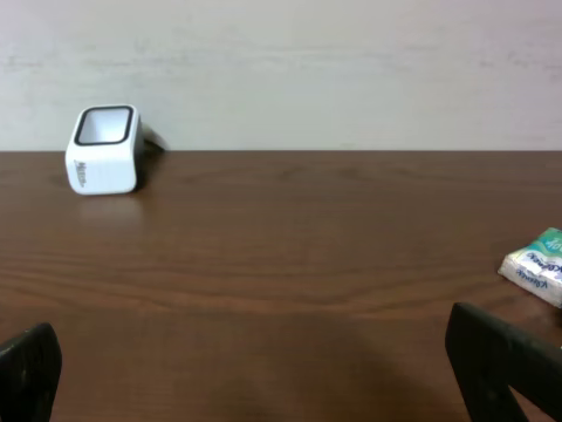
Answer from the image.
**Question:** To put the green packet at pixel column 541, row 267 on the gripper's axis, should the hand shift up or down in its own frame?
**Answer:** down

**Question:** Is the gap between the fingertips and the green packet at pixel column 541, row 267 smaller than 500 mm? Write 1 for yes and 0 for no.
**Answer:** 1

